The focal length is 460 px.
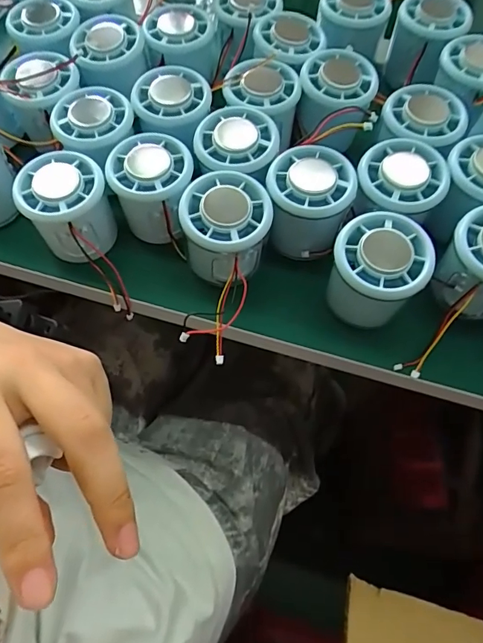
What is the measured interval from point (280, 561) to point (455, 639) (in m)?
0.645

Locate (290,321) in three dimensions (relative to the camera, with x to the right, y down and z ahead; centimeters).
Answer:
(3.3, 0.0, 30.8)

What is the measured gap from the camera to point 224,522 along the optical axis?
0.372m

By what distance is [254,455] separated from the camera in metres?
0.435

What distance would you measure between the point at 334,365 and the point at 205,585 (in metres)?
0.192

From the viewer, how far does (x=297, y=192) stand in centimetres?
28.7

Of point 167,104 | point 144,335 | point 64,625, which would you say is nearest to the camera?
point 64,625

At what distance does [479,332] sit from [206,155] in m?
0.217

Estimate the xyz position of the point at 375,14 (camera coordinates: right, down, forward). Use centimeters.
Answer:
(10.6, -24.5, 36.4)

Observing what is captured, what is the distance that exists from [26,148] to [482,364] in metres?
0.345

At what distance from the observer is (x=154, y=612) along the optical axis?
1.009 ft

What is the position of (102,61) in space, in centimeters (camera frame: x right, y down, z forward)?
(-10.1, -18.9, 33.4)

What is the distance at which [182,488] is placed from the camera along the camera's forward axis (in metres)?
0.375

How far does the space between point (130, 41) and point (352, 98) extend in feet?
0.559

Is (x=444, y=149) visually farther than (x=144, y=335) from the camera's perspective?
No

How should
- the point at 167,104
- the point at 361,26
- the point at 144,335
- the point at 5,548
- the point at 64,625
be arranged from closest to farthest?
the point at 5,548, the point at 64,625, the point at 167,104, the point at 361,26, the point at 144,335

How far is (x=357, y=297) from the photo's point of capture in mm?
296

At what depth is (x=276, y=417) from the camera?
46.8cm

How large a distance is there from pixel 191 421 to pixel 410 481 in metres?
0.606

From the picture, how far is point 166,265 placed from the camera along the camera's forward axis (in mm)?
337

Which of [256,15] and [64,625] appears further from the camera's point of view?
[256,15]

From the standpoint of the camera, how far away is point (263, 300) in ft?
1.048

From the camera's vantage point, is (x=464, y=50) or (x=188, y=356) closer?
(x=464, y=50)
